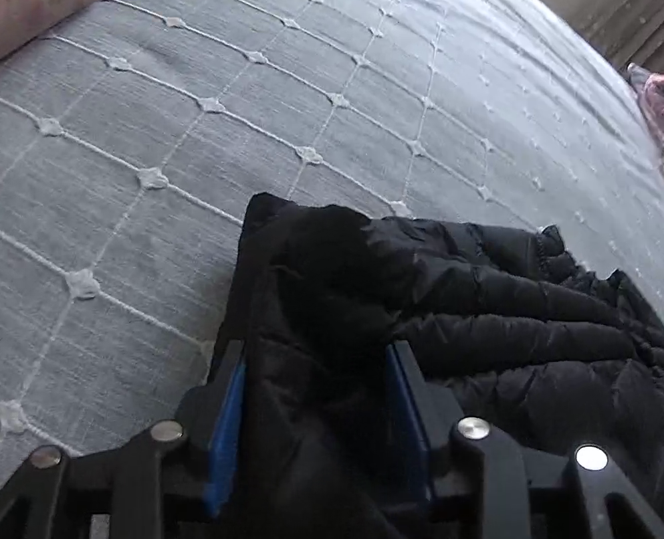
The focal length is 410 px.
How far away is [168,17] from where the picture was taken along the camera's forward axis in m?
0.249

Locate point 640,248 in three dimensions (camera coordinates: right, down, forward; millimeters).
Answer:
(440, -26, 464)

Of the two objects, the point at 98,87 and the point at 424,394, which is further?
the point at 98,87

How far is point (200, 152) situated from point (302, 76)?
115mm

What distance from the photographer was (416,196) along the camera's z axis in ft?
0.899

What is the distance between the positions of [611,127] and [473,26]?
39.8 centimetres

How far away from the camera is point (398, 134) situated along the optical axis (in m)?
0.298

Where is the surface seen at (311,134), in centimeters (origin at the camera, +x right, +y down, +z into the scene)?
(-1.3, -8.7, 25.6)

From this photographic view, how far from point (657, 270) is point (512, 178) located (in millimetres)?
353

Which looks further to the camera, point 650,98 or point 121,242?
point 650,98

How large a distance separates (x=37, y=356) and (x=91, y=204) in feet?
0.254

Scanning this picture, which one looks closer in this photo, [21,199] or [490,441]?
[490,441]

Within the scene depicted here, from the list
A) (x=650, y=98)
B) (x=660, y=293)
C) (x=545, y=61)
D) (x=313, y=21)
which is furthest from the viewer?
(x=650, y=98)

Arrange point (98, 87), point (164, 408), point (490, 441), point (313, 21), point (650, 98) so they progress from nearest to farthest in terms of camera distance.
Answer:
point (490, 441) < point (164, 408) < point (98, 87) < point (313, 21) < point (650, 98)

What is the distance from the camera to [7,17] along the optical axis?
146 mm

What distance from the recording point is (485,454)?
68 mm

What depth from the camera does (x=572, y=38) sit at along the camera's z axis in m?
0.959

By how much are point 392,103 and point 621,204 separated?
1.383 feet

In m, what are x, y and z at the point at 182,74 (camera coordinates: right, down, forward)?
(-0.096, -0.125, 0.230)

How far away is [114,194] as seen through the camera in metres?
0.179

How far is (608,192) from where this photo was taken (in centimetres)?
48.1

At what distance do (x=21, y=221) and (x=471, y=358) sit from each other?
0.215 m

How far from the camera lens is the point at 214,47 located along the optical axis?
0.835 ft
